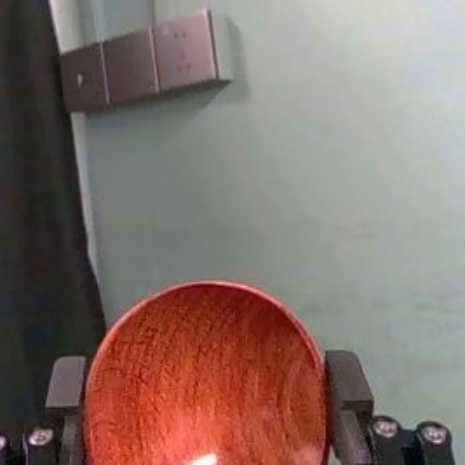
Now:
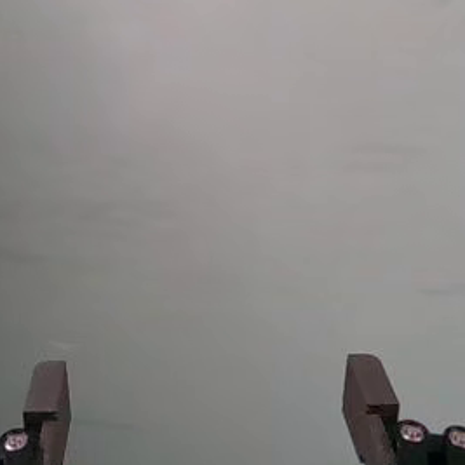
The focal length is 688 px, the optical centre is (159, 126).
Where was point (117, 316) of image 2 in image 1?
out of view
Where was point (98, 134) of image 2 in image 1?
[425, 215]
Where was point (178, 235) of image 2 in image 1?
out of view
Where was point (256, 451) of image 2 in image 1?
out of view
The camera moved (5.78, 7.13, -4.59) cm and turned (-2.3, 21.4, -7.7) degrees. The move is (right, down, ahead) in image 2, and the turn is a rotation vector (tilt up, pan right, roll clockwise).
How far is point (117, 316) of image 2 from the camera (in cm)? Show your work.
In image 1: out of view, so can't triangulate
Estimated depth: about 80.4 cm
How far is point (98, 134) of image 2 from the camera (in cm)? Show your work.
In image 1: (425, 215)
Lens distortion: small
Corrected for the turn = (425, 215) rotated by (2.3, -21.4, 7.7) degrees = (145, 198)
Disparity in y = 198 - 134 = 64 px
Pixels from centre = 198 - 126 = 72 px
Depth = (focal length * move down - pixels from centre * move ahead) / disparity = (688 * 7.13 - 72 * (-4.59)) / 64 = (4905.44 - (-330.48)) / 64 = 5235.92 / 64 = 81.8 cm
